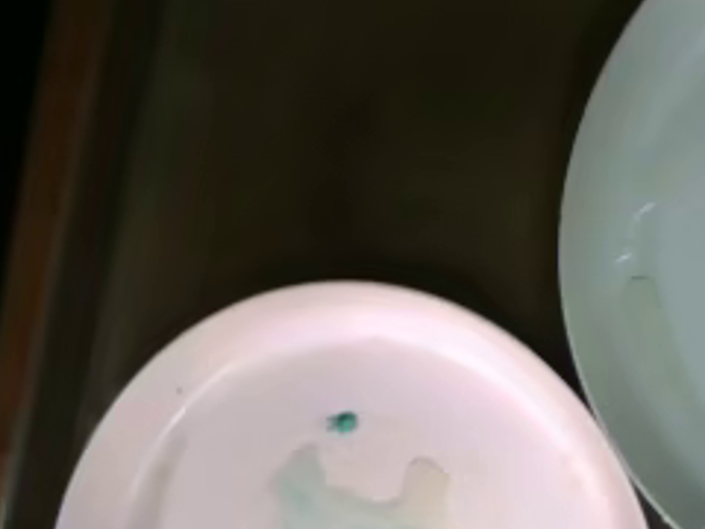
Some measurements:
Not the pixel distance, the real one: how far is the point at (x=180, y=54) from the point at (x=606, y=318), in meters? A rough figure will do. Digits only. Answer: 0.18
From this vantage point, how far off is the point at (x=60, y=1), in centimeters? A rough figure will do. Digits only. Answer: 36
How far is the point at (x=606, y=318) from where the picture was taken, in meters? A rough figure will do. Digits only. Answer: 0.25
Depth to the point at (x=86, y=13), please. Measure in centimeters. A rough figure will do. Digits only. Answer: 36
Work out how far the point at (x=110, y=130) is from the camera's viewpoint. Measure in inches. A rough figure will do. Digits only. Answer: 14
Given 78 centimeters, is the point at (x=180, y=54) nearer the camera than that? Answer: yes
